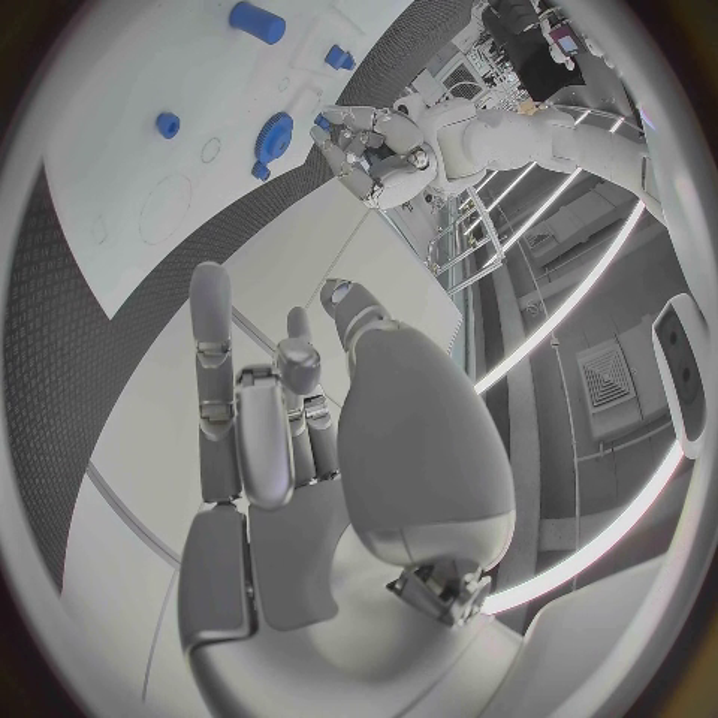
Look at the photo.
What is the distance between the camera and the surface at x=323, y=223? A rough figure will do. Approximately 105 centimetres.
Give the depth of the surface at x=515, y=428 relative to the camera. A rough figure will do. Approximately 155 centimetres.
Judging by depth only, is the surface at x=337, y=213 nearer to the viewer than the surface at x=256, y=207? Reply YES or NO. NO.
Can you measure the surface at x=337, y=213 to the surface at x=519, y=455? A rough figure will do. Approximately 220 centimetres.
